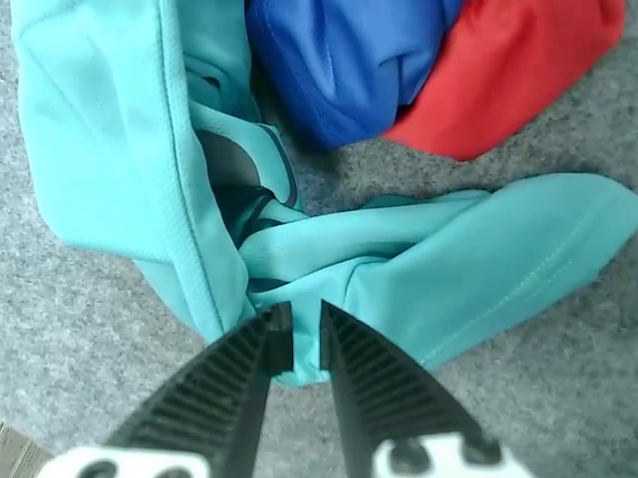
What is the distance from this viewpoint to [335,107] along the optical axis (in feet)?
0.506

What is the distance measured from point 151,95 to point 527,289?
0.140 m

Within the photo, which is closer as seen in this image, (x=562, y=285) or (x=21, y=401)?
(x=562, y=285)

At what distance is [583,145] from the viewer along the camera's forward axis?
18.0 cm

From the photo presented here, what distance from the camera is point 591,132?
0.179m

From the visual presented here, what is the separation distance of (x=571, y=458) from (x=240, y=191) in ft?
0.574

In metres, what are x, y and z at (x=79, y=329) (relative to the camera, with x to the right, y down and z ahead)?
(-0.117, 0.044, 0.222)

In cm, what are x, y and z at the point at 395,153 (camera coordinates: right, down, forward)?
(3.3, -3.7, 19.1)

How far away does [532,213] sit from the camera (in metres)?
0.155

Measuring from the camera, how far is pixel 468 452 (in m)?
0.074

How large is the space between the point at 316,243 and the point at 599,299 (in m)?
0.119

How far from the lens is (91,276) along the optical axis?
21.8 cm

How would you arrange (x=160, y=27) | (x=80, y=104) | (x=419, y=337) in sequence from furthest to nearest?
1. (x=419, y=337)
2. (x=80, y=104)
3. (x=160, y=27)

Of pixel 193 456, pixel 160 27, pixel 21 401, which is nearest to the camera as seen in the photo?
pixel 193 456

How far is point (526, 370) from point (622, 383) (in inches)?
1.53

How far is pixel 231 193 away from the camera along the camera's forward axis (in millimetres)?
158

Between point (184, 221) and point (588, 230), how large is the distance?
5.31 inches

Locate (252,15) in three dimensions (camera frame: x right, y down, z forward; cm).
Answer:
(-2.4, -8.2, 16.4)

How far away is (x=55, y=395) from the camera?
227 mm

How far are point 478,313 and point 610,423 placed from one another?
82 millimetres

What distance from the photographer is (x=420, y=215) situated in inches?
6.33

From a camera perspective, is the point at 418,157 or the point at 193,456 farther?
the point at 418,157

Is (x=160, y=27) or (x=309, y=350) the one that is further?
(x=309, y=350)
